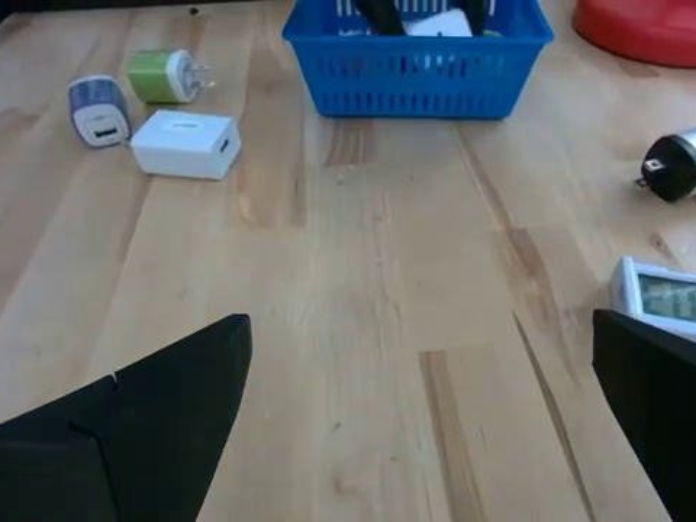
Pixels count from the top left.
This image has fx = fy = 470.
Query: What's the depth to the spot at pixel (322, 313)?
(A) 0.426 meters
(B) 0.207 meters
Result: B
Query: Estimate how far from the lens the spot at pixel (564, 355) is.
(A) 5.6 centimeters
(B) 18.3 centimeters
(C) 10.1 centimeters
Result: B
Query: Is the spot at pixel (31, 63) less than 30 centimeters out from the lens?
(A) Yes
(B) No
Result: B
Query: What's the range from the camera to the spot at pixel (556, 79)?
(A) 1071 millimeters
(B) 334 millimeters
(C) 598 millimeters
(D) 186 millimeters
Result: B
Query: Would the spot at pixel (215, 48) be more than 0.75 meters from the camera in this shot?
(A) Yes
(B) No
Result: B
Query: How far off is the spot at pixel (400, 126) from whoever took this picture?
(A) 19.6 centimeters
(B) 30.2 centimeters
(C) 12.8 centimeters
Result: B
